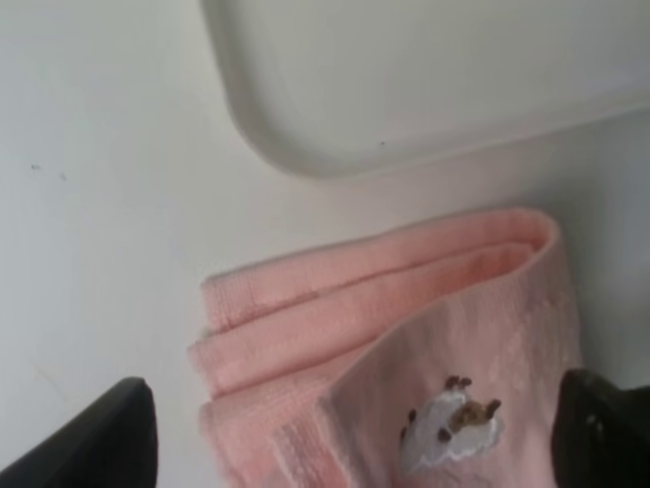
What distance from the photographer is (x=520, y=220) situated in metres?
0.22

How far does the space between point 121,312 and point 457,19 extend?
150 millimetres

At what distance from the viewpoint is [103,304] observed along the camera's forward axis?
213mm

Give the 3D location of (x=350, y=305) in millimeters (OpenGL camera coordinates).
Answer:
(10, -24, -225)

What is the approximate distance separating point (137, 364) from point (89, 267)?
38mm

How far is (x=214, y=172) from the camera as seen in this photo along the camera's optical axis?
208mm

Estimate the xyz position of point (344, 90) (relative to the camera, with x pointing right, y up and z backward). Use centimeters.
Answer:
(0.7, 5.0, -20.6)

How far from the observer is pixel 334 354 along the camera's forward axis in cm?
22.8

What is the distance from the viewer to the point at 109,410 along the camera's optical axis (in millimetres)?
94

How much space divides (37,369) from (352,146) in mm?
133

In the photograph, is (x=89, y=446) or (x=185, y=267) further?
(x=185, y=267)

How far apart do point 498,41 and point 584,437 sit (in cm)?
14.9

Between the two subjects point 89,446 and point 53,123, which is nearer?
point 89,446

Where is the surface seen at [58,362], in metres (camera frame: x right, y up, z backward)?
(-0.092, -0.042, -0.215)

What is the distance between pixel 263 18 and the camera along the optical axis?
0.647ft

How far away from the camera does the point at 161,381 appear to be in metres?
0.22

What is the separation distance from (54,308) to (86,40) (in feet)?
0.29

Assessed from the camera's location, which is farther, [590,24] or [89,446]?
[590,24]

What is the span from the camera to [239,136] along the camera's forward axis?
0.674 ft

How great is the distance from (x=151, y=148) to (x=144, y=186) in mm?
13

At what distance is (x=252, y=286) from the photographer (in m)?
0.22
